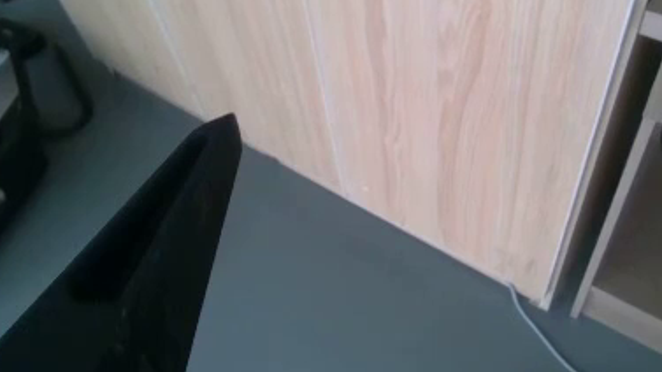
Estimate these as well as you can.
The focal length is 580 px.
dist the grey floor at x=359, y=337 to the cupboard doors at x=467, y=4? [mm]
639
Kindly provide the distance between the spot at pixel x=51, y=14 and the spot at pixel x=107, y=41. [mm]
496
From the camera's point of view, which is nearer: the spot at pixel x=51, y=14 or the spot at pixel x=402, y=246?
spot at pixel x=402, y=246
